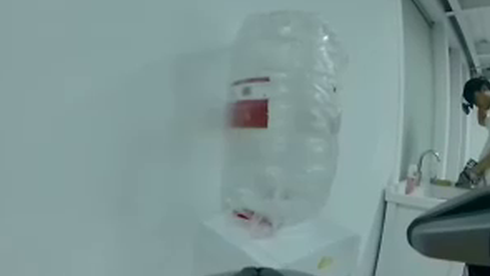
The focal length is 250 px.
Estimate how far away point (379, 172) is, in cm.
123.7
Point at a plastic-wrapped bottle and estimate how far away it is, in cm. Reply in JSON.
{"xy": [281, 135], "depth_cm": 47.8}
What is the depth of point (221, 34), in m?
0.629
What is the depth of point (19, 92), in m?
0.370
